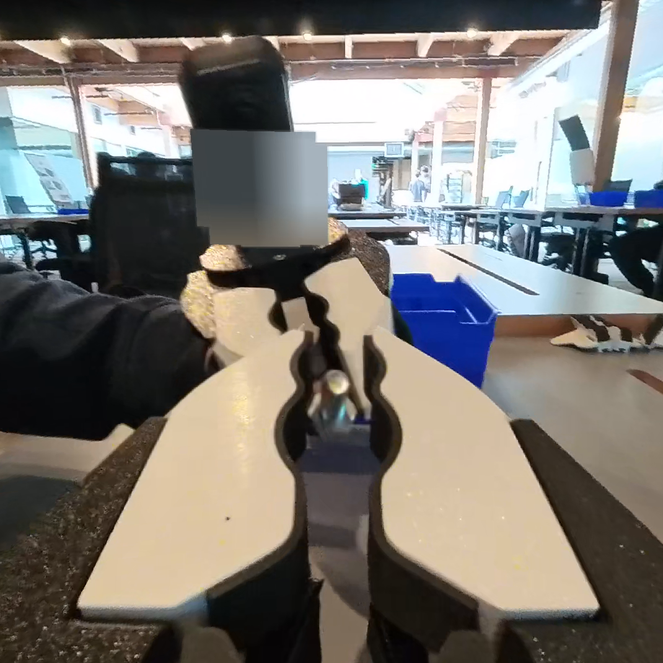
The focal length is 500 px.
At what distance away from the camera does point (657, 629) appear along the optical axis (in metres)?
0.056

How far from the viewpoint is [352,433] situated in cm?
41.1

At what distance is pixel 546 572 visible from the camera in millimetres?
63

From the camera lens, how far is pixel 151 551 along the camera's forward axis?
0.067 meters

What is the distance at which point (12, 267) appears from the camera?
1.119 ft

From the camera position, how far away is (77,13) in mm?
4809

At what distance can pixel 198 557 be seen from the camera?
0.066 metres
